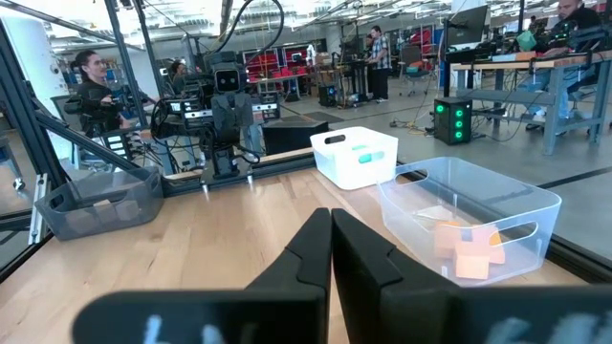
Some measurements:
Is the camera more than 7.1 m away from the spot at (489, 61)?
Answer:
no
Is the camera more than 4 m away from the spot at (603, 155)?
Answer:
no
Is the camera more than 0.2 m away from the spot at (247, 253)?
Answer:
yes
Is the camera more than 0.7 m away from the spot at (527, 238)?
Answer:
no
